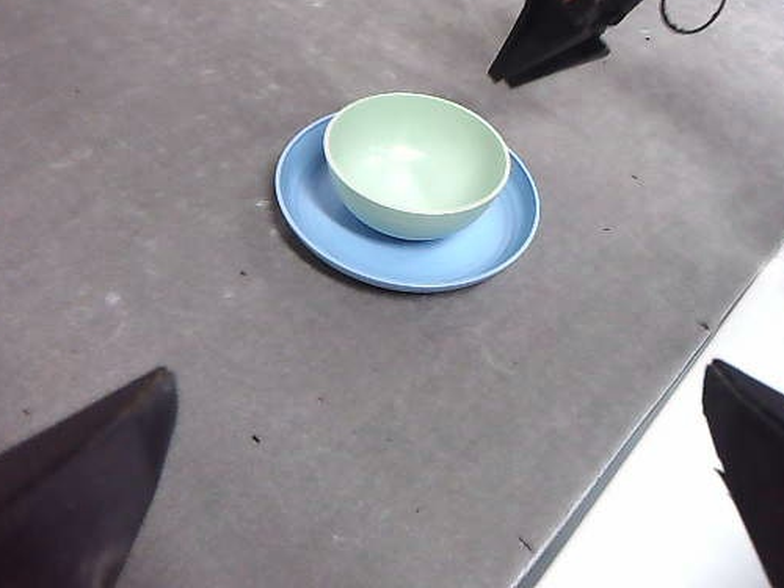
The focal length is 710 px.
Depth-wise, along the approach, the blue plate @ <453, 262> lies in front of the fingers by 36.7 cm.
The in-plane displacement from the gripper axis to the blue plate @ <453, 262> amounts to 0.7 cm right and 14.4 cm down.
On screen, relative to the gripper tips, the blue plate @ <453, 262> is higher.
